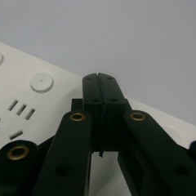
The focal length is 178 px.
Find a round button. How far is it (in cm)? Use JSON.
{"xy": [42, 82], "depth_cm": 11.8}
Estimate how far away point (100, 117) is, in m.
0.084
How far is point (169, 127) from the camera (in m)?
0.105
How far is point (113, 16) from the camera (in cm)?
20.3
